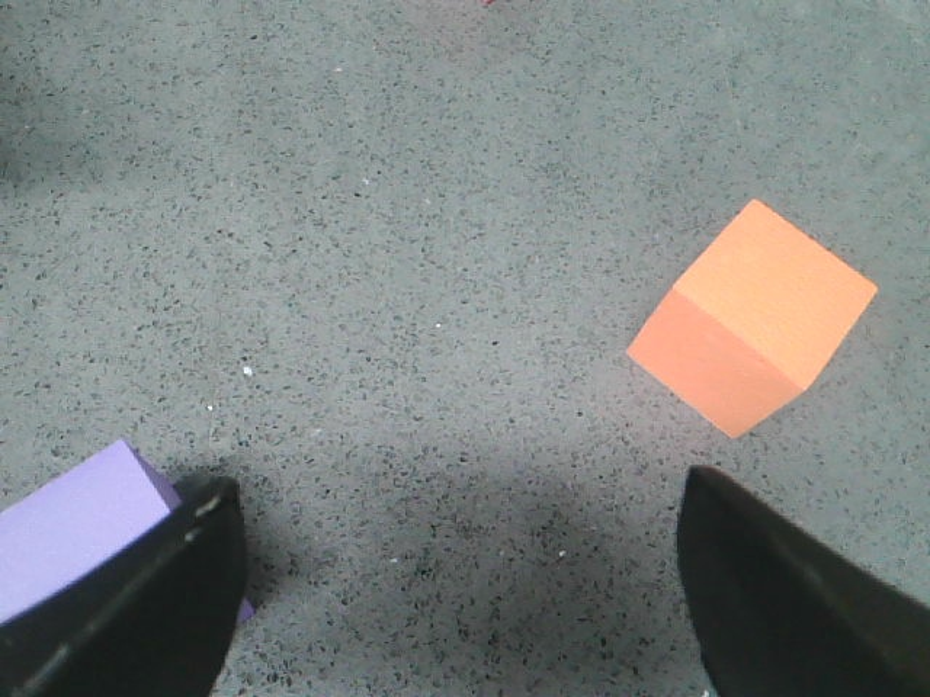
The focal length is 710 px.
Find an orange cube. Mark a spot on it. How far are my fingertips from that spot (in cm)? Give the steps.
Where the fingertips would meet: pixel (478, 527), depth: about 11.7 cm
Orange cube: pixel (753, 320), depth: about 26.9 cm
Ahead = object depth - fingertip depth = 26.9 - 11.7 = 15.2 cm
Right of the fingertips: about 10.7 cm
Down from the fingertips: about -3.6 cm
Distance = sqrt(ahead^2 + right^2 + down^2) = sqrt(15.2^2 + 10.7^2 + (-3.6)^2) = 18.9 cm
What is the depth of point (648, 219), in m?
0.360
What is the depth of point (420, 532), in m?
0.282
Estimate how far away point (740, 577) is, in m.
0.093
